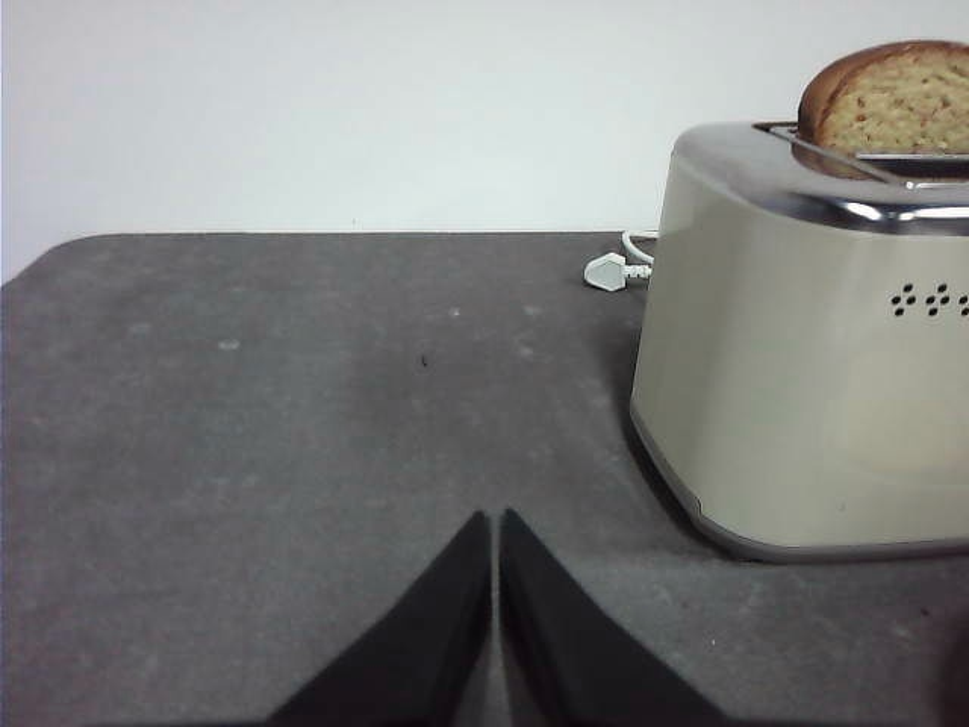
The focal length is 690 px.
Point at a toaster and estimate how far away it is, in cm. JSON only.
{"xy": [818, 349], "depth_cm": 26.7}
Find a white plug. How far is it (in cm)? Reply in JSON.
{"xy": [607, 274], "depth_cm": 63.0}
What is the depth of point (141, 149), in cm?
67.6
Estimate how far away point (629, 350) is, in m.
0.53
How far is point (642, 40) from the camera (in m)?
0.69
